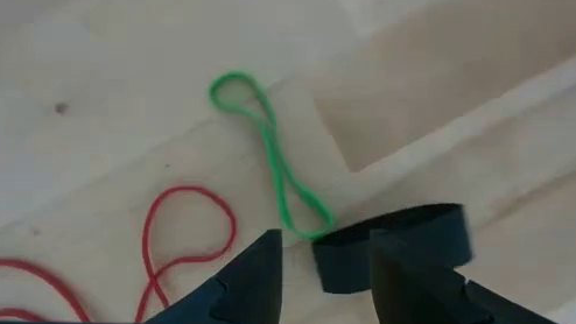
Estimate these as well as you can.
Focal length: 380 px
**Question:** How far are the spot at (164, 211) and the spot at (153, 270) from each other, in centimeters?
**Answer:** approx. 2.5 cm

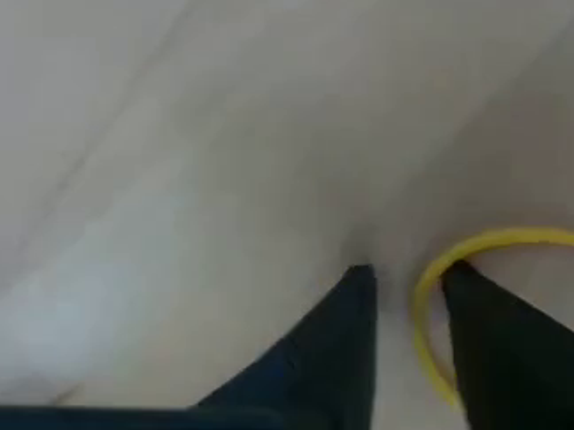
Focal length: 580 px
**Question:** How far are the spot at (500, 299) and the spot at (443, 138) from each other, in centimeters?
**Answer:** approx. 2.6 cm

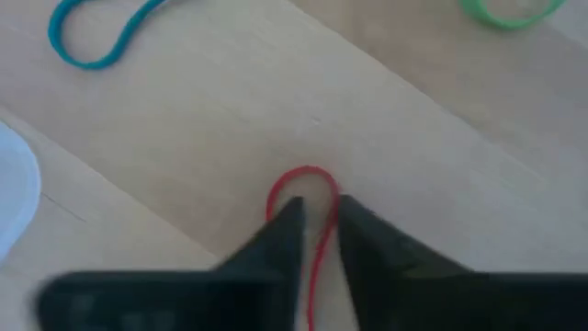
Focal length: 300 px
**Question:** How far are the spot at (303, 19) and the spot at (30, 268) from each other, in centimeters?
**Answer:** approx. 11.2 cm

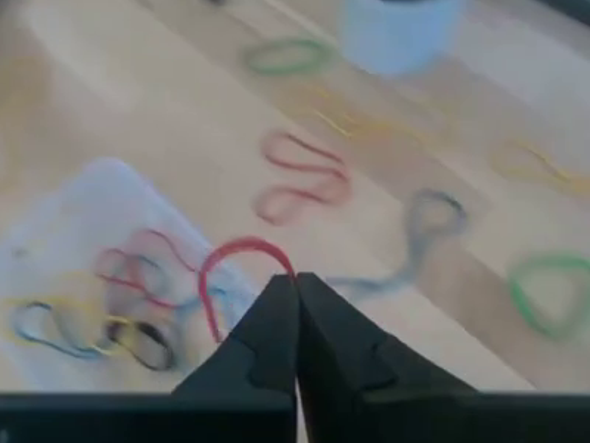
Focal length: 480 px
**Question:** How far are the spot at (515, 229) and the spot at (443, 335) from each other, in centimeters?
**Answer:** approx. 10.0 cm

